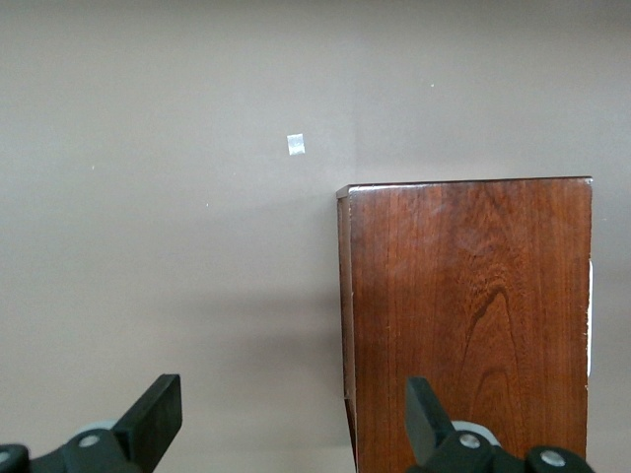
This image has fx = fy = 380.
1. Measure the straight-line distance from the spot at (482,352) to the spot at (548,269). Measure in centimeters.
11.3 cm
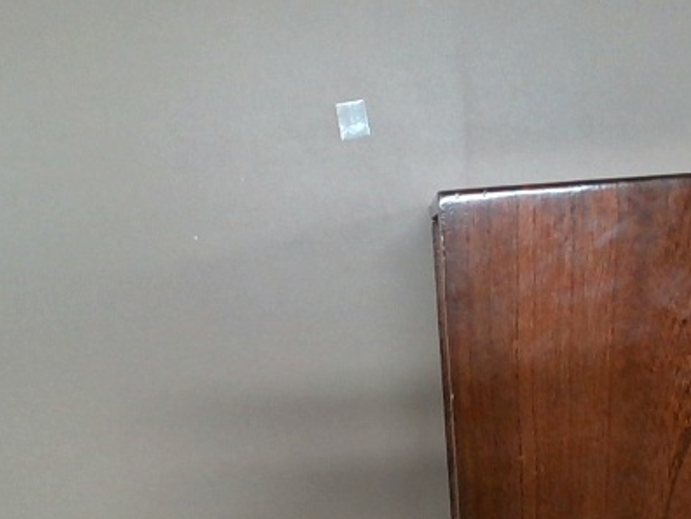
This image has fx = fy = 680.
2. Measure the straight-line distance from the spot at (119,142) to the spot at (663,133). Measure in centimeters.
45.6 cm
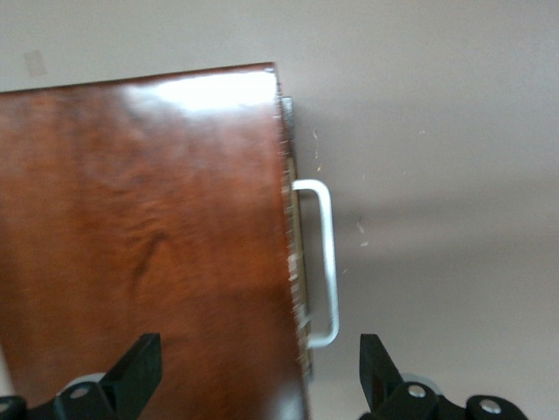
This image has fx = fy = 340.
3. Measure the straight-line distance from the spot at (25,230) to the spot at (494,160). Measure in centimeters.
52.3 cm
